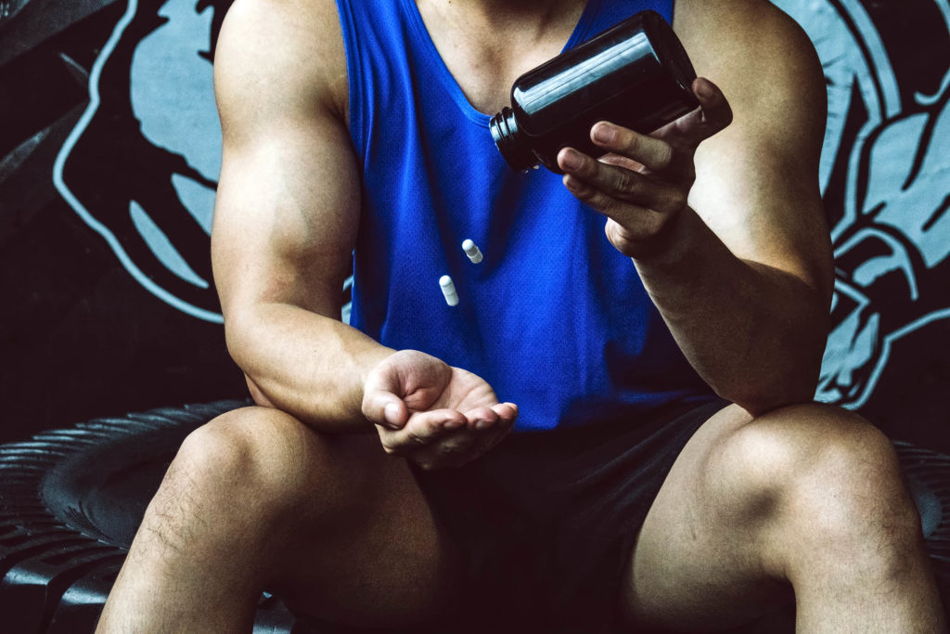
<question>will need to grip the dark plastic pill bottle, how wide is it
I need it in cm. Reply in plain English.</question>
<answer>I'd put it at 7 centimetres.</answer>
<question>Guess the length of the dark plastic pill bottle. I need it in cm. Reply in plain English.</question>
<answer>My estimate is 14 centimetres.</answer>
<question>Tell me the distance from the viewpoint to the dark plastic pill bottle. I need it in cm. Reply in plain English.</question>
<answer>94 centimetres from the camera.</answer>
